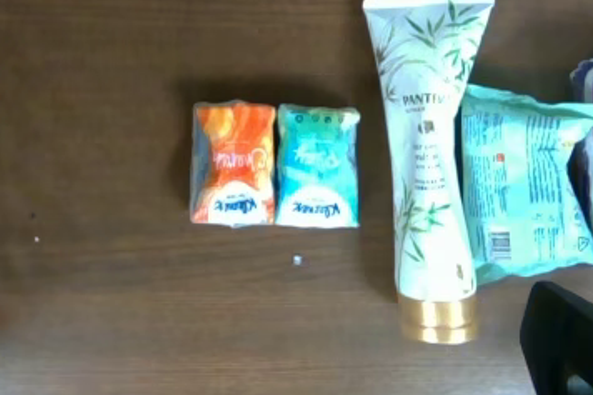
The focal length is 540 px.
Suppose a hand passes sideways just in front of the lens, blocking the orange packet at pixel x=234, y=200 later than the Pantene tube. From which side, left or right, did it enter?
Right
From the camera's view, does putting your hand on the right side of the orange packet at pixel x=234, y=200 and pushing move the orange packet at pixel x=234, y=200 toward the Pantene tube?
No
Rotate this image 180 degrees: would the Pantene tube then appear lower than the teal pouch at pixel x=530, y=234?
Yes
